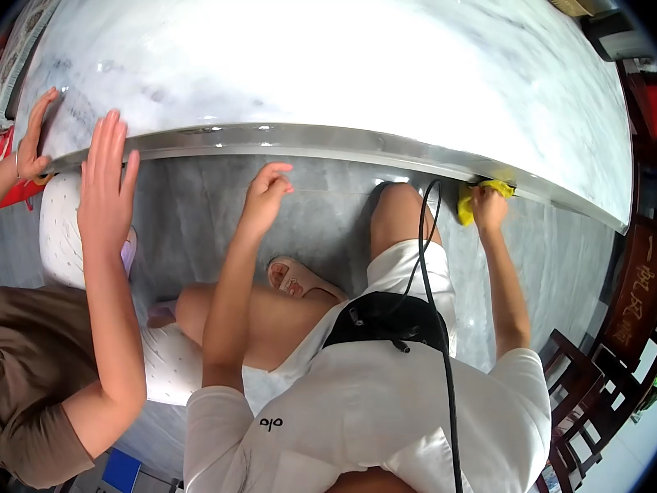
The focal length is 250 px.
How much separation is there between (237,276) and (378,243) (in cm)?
33.1

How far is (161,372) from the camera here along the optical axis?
0.356 meters

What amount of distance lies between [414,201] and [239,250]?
15.56 inches

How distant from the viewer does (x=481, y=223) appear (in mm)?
420

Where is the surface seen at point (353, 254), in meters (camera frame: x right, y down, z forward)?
(0.068, 0.021, 0.697)

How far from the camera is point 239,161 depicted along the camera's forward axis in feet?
2.041

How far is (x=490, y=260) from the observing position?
1.320 ft

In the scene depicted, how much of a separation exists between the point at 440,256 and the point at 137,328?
0.555 meters

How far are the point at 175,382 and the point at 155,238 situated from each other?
1.631 feet

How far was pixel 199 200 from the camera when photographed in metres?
0.642

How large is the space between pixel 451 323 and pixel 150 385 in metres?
0.611

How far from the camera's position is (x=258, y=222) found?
0.322 meters

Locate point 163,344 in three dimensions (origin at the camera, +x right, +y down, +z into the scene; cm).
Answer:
(-31.9, 18.9, 38.6)

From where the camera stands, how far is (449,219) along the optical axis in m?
0.686

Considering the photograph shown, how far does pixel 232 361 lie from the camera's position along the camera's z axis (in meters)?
0.340

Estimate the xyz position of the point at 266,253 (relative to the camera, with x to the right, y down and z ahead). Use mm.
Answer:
(-174, 19, 693)

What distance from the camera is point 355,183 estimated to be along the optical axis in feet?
2.121
